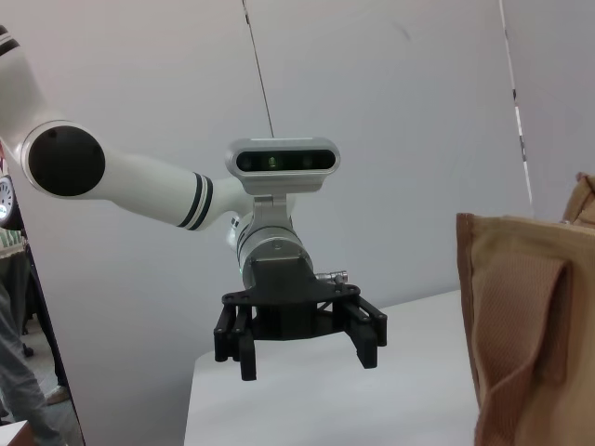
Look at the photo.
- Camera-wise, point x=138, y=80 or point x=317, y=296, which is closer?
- Point x=317, y=296.
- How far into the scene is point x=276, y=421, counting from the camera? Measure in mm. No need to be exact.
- 618 millimetres.
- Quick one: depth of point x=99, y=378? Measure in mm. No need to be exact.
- 901 millimetres.
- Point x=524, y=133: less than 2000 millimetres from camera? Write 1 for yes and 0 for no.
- 1
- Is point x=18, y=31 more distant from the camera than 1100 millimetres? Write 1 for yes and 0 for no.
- 0
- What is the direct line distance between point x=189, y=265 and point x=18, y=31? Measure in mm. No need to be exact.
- 423 millimetres.
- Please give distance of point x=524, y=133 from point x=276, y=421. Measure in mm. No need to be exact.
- 638 millimetres.
